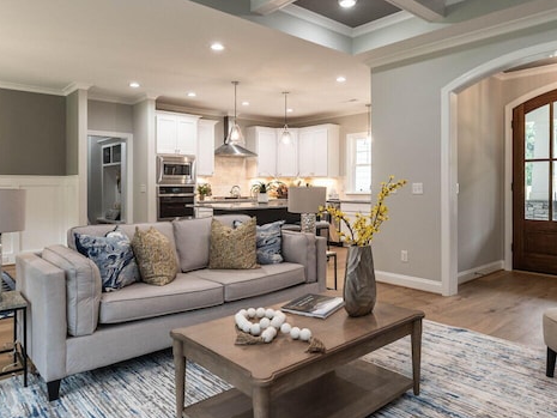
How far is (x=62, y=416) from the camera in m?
2.20

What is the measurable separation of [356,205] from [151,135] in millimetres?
3784

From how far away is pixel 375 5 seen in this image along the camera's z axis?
4082 millimetres

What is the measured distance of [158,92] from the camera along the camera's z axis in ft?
21.9

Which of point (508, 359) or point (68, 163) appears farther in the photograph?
point (68, 163)

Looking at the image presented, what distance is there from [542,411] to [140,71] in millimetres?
5260

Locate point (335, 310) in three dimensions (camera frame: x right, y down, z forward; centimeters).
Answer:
(31, 55, 237)

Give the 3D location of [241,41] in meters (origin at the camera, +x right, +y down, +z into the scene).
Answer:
(-0.38, -1.71, 4.35)

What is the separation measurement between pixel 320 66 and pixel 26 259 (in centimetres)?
389

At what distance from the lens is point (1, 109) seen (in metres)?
6.09

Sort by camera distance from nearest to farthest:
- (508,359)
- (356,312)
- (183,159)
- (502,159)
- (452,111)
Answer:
1. (356,312)
2. (508,359)
3. (452,111)
4. (502,159)
5. (183,159)

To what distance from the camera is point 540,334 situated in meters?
3.34

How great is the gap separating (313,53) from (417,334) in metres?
3.41

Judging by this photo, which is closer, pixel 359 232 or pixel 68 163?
pixel 359 232

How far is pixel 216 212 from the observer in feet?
22.2

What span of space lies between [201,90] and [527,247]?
5.03 meters

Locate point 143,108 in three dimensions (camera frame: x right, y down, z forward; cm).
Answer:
(-219, -164, 699)

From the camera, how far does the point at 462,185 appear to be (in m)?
5.06

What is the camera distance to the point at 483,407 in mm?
2282

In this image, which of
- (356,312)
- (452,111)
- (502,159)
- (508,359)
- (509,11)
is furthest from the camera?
(502,159)

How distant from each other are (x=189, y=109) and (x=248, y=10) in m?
4.28

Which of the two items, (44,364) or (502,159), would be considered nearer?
(44,364)

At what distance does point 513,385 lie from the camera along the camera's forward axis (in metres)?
2.53
